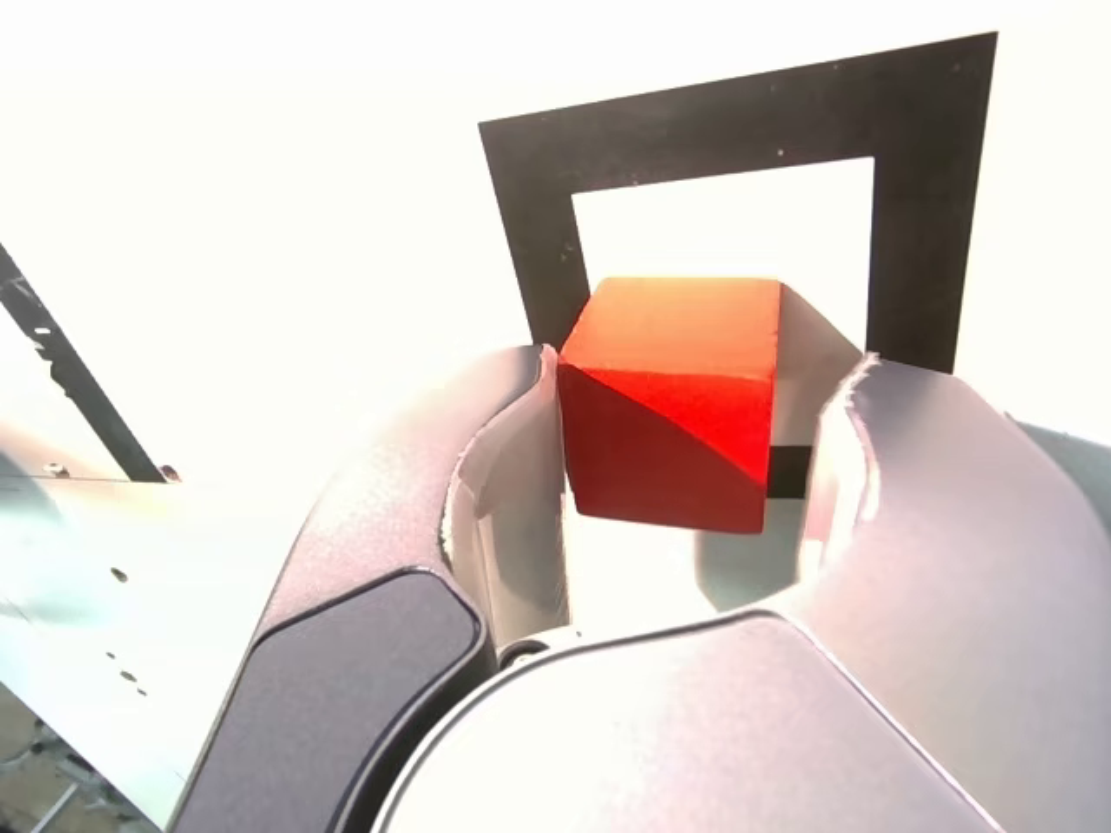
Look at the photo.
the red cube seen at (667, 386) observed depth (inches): 4.5
